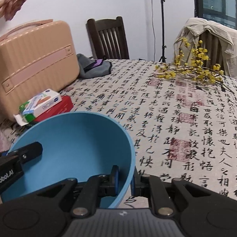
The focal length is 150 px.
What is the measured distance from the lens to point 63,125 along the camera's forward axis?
180 millimetres

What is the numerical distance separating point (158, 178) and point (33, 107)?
12.27 inches

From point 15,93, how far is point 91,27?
2.025ft

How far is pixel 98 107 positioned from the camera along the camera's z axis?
364 mm

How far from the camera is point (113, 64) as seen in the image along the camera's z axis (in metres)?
0.624

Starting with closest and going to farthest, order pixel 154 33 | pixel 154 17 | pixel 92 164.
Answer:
1. pixel 92 164
2. pixel 154 17
3. pixel 154 33

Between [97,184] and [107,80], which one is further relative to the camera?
[107,80]

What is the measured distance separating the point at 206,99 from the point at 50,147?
39.5 centimetres

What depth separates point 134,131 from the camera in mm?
285

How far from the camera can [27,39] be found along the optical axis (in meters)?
0.290

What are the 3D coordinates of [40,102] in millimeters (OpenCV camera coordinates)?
(-189, -43, 313)

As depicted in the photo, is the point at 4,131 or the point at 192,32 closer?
the point at 4,131

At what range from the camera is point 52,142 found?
17.6 cm

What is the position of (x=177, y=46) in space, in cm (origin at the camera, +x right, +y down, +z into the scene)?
(46.7, -60.0, 100.2)

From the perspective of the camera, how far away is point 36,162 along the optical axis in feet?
0.514

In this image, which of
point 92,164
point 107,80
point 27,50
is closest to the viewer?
point 92,164

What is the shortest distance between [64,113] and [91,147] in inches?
2.19

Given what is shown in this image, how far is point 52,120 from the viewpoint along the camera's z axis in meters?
0.174

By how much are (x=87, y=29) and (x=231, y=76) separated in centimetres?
110.1

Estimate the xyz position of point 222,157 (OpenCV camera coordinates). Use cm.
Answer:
(18.9, 6.6, 20.8)

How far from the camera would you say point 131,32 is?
125.6cm

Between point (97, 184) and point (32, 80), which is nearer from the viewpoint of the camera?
point (97, 184)

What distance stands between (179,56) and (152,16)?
47.53 inches
